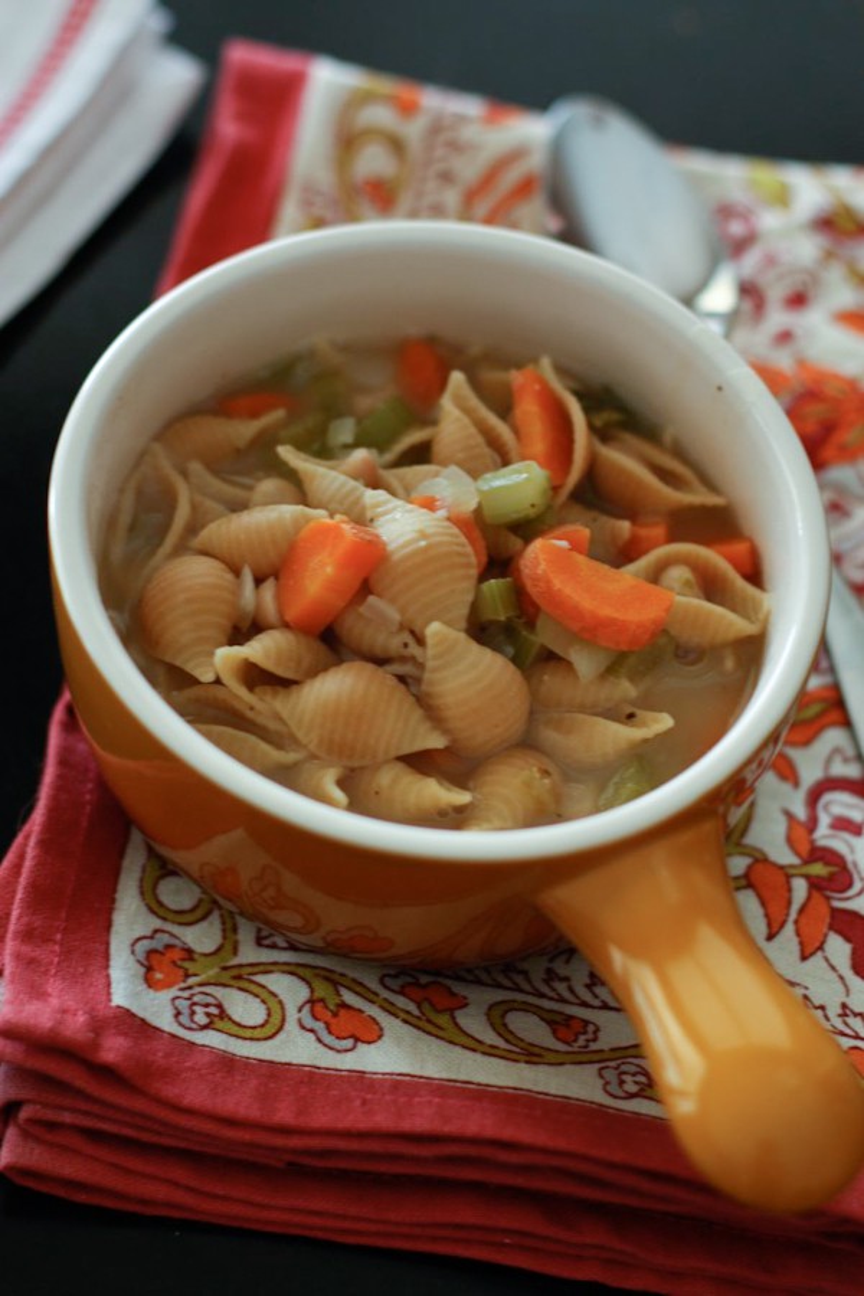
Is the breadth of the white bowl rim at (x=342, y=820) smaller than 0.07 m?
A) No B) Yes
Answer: A)
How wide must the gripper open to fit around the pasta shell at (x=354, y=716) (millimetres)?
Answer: 16 mm
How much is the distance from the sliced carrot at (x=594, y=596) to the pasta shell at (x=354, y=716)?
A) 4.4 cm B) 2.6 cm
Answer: A)
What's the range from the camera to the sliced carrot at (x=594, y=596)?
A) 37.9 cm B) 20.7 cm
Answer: A)
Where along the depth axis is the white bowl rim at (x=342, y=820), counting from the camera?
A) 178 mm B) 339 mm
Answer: B)
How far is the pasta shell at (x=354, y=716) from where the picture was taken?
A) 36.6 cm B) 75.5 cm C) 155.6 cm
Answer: A)
